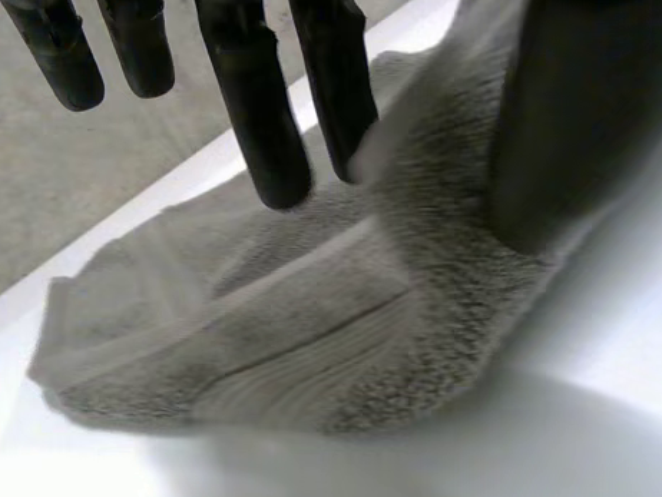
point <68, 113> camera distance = 60.3 centimetres.
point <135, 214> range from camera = 58.9 centimetres.
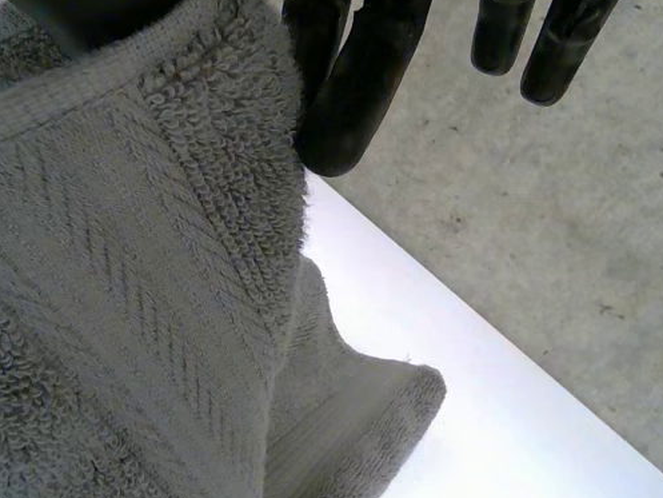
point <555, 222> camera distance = 63.1 centimetres.
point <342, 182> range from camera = 75.0 centimetres.
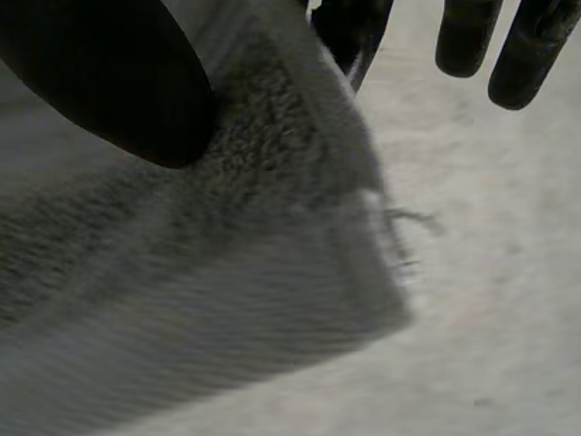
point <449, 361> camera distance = 65.5 centimetres.
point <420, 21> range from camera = 75.8 centimetres.
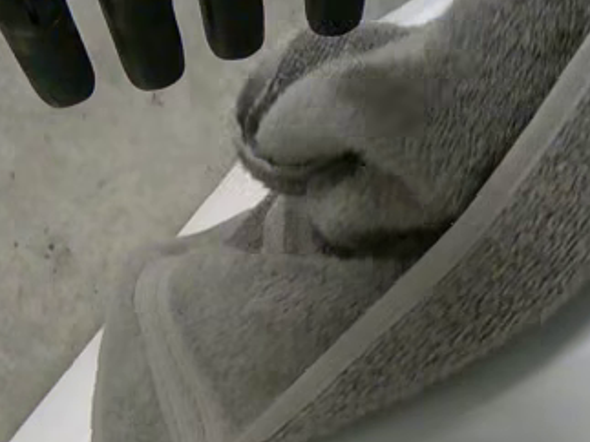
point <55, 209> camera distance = 65.8 centimetres.
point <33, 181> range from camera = 65.4 centimetres.
